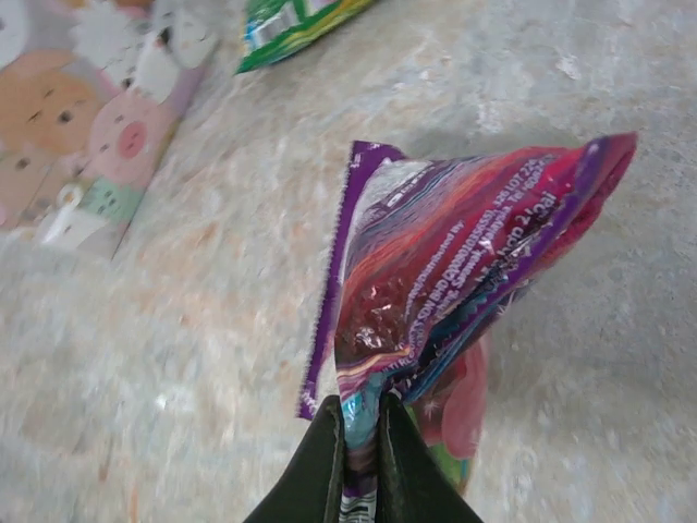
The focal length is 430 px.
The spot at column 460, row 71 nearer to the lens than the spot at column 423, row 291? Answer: no
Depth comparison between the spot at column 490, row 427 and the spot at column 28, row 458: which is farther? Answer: the spot at column 28, row 458
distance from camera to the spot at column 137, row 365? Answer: about 30.4 centimetres
